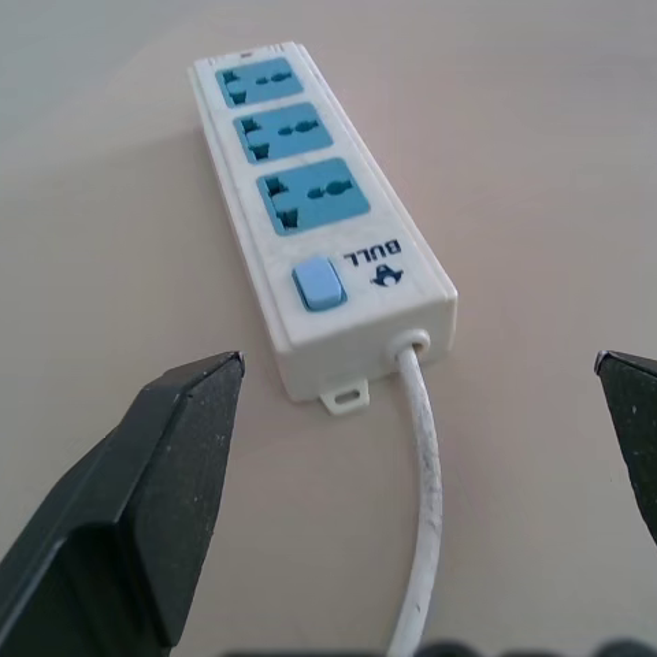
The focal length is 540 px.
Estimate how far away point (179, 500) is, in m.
0.07
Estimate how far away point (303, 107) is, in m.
0.21
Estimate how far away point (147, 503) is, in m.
0.06
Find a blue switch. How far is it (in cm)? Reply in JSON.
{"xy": [318, 281], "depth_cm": 14.9}
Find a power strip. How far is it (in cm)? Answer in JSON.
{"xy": [351, 286], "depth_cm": 15.1}
